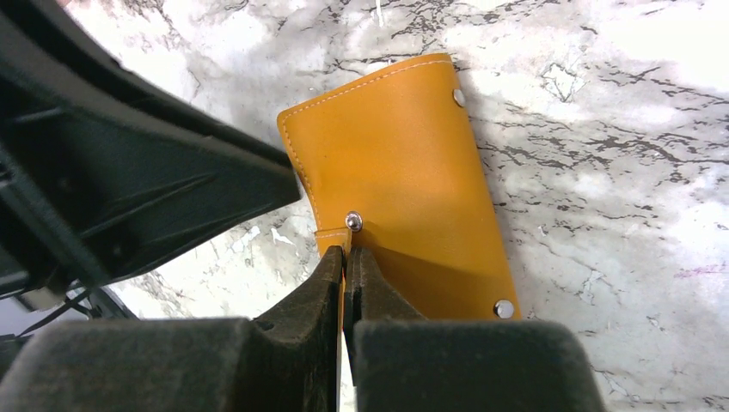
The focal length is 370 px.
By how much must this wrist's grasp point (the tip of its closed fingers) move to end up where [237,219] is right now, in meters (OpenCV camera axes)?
(-0.047, -0.014, 0.005)

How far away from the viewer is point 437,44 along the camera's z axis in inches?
5.31

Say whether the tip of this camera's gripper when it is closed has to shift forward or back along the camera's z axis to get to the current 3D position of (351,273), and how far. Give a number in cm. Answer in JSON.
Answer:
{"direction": "back", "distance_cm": 3.6}

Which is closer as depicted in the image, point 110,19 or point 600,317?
point 600,317

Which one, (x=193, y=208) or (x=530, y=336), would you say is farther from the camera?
(x=193, y=208)

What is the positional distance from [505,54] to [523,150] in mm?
32

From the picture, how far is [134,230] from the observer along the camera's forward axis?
5.50 inches

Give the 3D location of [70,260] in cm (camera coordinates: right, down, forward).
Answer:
(-10.1, 1.8, 12.5)

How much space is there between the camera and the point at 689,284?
103 millimetres

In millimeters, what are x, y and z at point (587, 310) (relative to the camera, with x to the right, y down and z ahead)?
(72, 33, 121)

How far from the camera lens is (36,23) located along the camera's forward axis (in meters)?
0.123

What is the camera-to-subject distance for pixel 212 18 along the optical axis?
0.212 m

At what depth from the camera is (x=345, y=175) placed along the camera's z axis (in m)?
0.145

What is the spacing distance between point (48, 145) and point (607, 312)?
184mm

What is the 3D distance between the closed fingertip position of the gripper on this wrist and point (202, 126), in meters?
0.081

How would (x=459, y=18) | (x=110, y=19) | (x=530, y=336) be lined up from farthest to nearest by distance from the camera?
(x=110, y=19) > (x=459, y=18) > (x=530, y=336)

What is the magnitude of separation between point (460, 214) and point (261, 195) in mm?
81

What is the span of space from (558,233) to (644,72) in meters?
0.052

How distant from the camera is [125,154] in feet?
0.411

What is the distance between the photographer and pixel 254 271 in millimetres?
235

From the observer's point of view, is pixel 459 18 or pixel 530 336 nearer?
pixel 530 336

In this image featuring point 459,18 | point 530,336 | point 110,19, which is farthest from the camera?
point 110,19

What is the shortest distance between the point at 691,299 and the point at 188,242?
16.8 centimetres

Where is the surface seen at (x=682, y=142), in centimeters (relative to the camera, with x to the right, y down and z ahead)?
(8.4, -1.8, 9.9)

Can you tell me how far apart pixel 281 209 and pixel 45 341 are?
0.176 meters

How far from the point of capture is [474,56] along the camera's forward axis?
12.8 centimetres

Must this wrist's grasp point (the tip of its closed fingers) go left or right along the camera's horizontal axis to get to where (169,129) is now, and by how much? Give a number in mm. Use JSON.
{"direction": "left", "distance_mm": 63}
